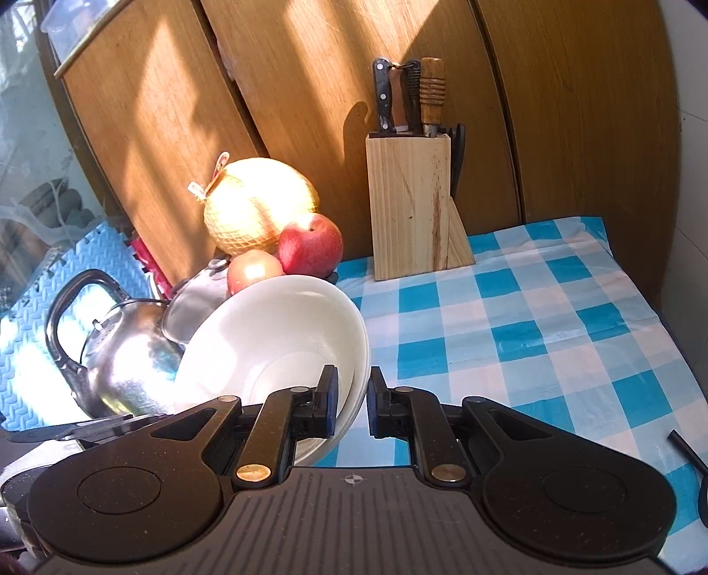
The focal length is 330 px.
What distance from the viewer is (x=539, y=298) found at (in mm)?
372

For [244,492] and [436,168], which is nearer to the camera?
[244,492]

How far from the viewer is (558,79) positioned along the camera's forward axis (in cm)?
33.7

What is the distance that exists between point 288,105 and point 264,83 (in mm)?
53

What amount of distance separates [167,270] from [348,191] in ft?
1.566

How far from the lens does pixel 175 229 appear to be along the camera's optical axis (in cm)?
61.6

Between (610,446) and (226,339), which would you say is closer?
(226,339)

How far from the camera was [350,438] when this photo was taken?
30.9 cm

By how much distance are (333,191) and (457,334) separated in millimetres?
301

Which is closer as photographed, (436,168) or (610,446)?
(610,446)

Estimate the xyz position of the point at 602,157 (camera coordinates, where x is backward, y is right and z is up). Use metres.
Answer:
(-0.394, 0.414, 0.235)

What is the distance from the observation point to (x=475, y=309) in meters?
0.398

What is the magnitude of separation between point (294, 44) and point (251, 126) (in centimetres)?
15.6

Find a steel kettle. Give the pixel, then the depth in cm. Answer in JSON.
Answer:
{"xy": [128, 354], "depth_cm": 43.0}

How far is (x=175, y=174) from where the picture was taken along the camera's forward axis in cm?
53.4

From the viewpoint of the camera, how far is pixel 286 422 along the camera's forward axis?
77 millimetres

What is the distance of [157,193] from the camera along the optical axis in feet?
1.847

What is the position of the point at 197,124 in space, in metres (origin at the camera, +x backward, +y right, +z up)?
(-0.468, -0.270, 0.304)

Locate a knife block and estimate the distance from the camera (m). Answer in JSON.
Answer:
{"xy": [409, 208], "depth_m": 0.439}

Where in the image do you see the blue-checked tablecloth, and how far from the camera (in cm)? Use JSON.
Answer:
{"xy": [509, 332], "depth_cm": 34.9}
